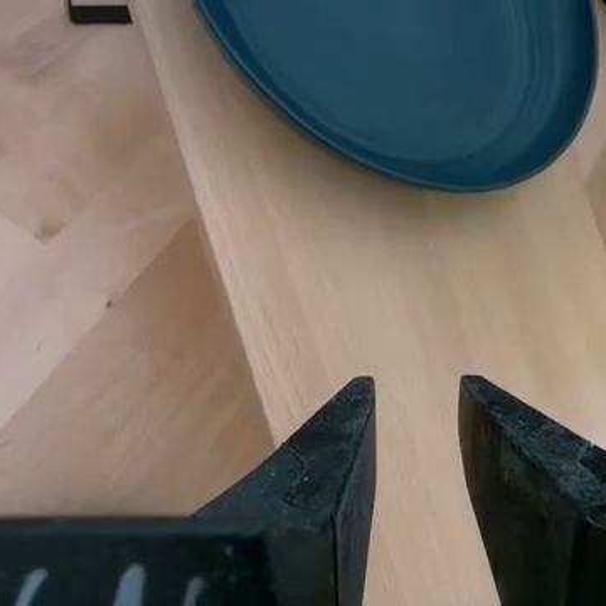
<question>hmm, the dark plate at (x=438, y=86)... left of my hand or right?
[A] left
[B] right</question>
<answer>B</answer>
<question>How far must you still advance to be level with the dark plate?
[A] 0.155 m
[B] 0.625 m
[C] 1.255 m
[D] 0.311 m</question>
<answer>A</answer>
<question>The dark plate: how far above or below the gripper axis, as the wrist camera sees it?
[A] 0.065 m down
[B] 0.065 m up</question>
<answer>B</answer>
